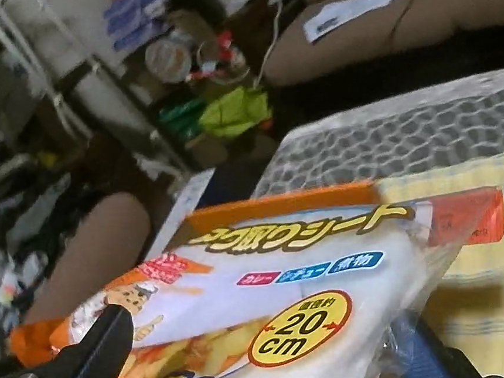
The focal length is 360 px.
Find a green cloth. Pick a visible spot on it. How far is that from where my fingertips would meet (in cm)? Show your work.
Where the fingertips would meet: pixel (263, 309), depth: about 12.9 cm
Green cloth: pixel (240, 109), depth: about 128.4 cm
Forward = object depth - fingertip depth = 128.4 - 12.9 = 115.5 cm
Right of the fingertips: about -7.2 cm
Down from the fingertips: about -40.1 cm
Total distance = sqrt(forward^2 + right^2 + down^2) = sqrt(115.5^2 + (-7.2)^2 + (-40.1)^2) = 122.5 cm
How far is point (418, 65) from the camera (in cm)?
86.1
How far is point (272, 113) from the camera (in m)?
1.321
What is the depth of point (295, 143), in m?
0.588
